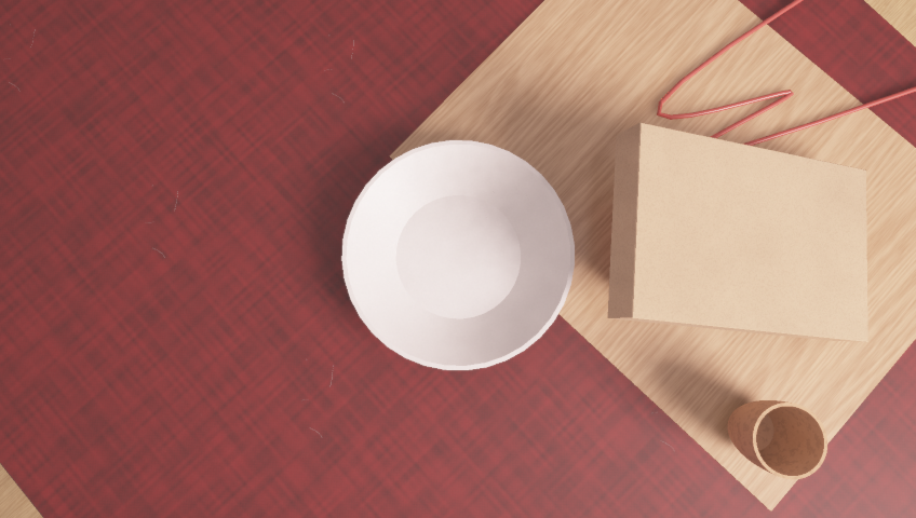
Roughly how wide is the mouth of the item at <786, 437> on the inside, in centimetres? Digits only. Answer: 4
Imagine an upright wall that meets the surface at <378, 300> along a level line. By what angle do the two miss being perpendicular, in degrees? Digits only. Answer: 34
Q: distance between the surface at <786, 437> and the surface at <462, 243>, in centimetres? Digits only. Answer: 26
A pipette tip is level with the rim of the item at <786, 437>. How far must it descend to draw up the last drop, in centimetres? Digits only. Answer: 5
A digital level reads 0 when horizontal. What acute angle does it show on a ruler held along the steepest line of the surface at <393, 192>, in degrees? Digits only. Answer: 34
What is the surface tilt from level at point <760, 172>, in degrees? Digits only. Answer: 17
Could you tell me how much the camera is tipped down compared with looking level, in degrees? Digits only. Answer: 82
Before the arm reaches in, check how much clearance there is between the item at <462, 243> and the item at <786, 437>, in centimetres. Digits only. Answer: 14
